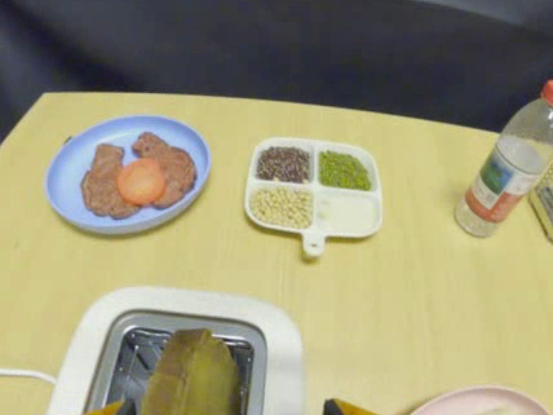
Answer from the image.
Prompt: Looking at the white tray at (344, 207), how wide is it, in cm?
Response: 16.2 centimetres

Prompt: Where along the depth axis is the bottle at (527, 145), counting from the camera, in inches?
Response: 13.9 inches

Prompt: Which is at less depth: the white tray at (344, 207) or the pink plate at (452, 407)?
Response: the pink plate

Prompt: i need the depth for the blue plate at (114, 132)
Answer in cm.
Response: 52.9 centimetres

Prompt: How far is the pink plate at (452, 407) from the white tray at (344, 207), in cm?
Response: 27.6 centimetres

